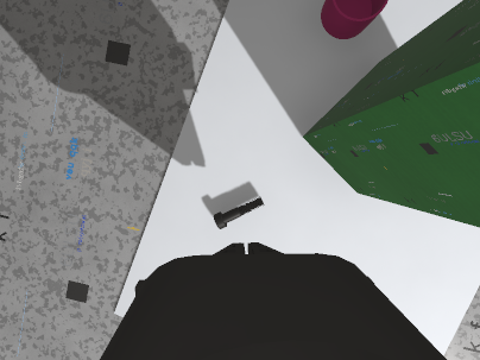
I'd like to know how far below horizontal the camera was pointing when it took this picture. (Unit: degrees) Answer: 86
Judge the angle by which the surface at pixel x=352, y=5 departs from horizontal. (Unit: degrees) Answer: 0
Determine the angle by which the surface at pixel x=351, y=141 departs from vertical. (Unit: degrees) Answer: 0
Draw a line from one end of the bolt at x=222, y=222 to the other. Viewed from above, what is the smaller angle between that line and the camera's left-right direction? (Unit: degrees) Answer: 26
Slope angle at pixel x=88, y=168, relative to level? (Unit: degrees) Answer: 0
